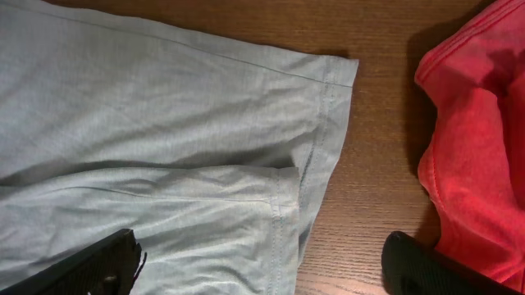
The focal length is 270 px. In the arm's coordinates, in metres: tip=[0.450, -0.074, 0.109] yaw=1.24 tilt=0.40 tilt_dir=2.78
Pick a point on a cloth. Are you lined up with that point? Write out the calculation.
Cloth: pixel (174, 124)
Spot straight below the gripper: (258, 188)
Gap right in the picture ≈ -0.065 m
Gap up in the picture ≈ 0.048 m
Picture right, in the arm's axes = (cos(yaw), sin(yaw)) = (cos(1.24), sin(1.24)) = (0.325, 0.946)
Picture up, in the arm's axes = (-sin(yaw), cos(yaw)) = (-0.946, 0.325)
Move = gap right × picture right + gap up × picture up = -0.065 × (0.325, 0.946) + 0.048 × (-0.946, 0.325) = (-0.067, -0.046) m
Goal = tip + move = (0.450, -0.074) + (-0.067, -0.046) = (0.383, -0.120) m
Distance to move = √((-0.067)² + (-0.046)²) = 0.081 m
Lined up (within 0.02 m)? 0.081 ≥ 0.02, so no
